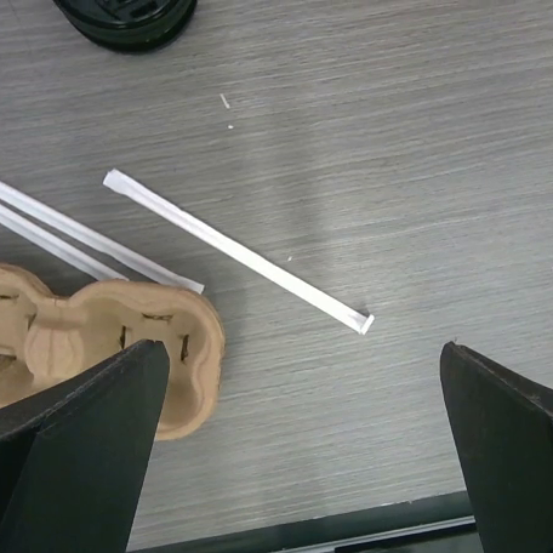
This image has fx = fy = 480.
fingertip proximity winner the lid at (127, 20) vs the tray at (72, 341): The tray.
